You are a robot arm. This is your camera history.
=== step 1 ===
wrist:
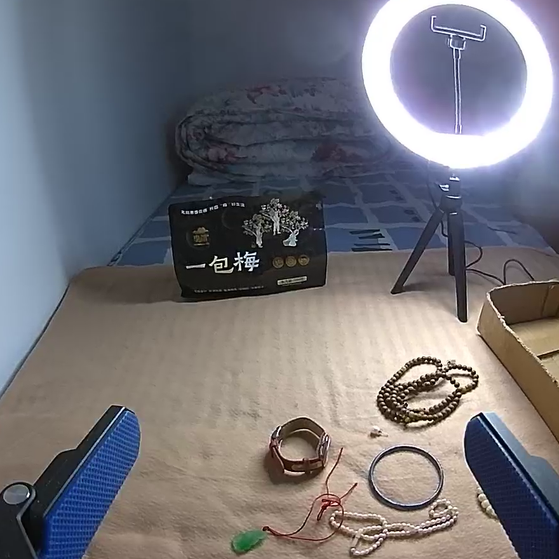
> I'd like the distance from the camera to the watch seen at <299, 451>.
35.5 cm.
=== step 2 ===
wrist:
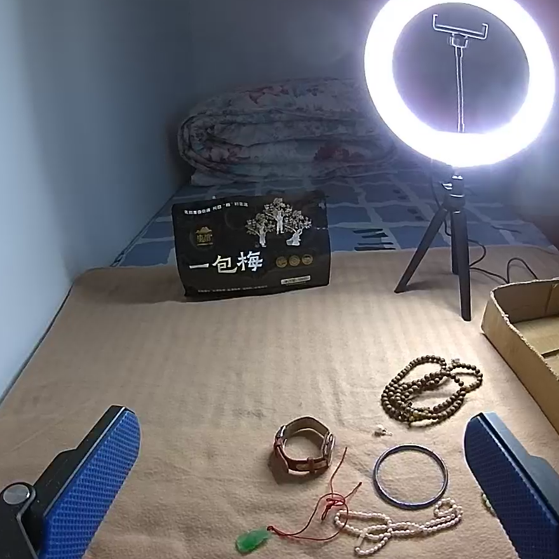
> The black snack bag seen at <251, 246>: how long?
23.1 cm.
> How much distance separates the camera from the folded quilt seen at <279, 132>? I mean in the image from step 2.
113.5 cm.
